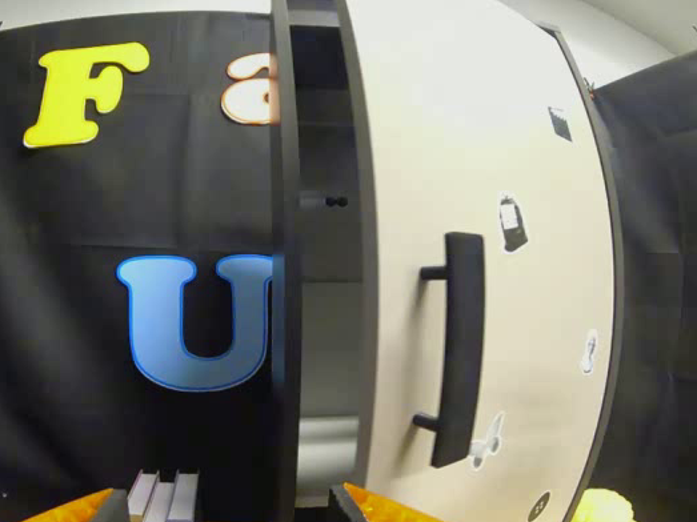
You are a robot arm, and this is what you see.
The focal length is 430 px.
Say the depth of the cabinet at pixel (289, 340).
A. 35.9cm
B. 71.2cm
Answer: A
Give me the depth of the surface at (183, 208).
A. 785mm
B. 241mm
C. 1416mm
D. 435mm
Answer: A
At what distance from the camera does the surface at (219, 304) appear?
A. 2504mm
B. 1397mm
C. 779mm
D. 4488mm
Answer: C
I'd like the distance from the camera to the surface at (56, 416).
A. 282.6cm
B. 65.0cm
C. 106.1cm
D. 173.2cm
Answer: B
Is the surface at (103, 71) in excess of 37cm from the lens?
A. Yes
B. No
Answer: A
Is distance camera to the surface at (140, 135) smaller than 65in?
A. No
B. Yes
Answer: B
